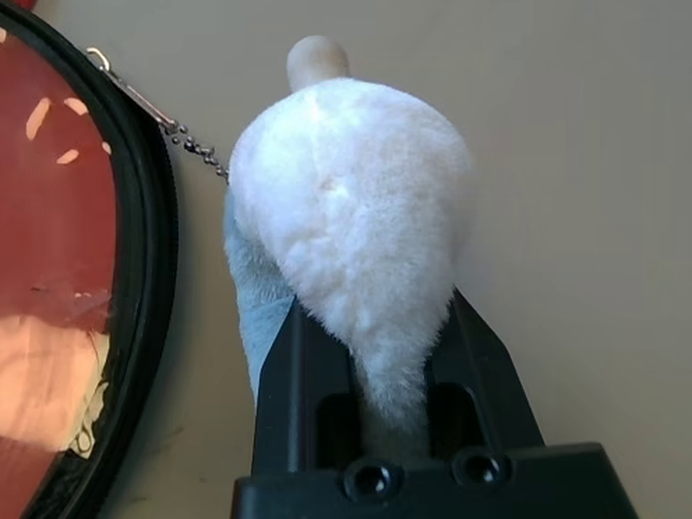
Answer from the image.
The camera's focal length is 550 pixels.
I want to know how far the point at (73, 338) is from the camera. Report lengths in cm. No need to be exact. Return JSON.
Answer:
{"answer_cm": 16}
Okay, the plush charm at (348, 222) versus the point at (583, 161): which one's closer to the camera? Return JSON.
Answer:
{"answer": "plush charm at (348, 222)"}
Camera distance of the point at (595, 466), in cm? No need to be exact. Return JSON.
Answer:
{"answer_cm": 7}
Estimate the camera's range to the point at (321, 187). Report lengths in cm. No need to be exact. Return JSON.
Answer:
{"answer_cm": 11}
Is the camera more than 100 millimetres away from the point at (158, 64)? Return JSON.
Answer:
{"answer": true}
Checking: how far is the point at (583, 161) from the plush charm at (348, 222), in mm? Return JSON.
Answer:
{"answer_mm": 160}
